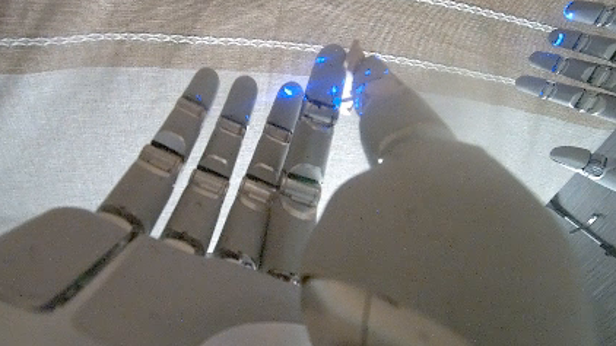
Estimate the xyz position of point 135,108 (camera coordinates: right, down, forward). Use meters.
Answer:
(-0.352, -0.121, 0.621)

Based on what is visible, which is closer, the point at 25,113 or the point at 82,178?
the point at 25,113

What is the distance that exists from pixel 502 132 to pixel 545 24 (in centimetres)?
22.2

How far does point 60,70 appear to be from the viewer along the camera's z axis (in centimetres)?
55.0

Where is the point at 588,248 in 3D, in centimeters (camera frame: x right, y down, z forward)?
(132.3, 34.0, 178.6)

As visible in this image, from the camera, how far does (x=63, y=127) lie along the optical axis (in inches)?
23.90

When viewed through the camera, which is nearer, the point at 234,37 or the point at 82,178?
the point at 234,37

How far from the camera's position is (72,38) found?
528mm

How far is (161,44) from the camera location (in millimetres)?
572

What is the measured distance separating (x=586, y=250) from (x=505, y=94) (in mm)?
1417

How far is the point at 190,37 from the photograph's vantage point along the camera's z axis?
0.577 meters

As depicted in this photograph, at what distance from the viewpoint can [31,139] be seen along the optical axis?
1.981 feet

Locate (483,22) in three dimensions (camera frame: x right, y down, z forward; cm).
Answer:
(33.8, -27.3, 70.9)

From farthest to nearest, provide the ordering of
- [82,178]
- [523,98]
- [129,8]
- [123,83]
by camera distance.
[523,98] > [82,178] > [123,83] > [129,8]

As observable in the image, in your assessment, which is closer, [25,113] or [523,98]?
[25,113]

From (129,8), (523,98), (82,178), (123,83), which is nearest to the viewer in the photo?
(129,8)

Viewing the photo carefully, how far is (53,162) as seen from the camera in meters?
0.640

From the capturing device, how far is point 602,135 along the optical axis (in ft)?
3.081

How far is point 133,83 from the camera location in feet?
1.956

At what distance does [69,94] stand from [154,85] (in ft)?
0.542

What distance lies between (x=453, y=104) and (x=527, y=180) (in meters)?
0.353

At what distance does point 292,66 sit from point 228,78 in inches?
5.06

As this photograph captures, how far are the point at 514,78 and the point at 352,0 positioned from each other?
419mm
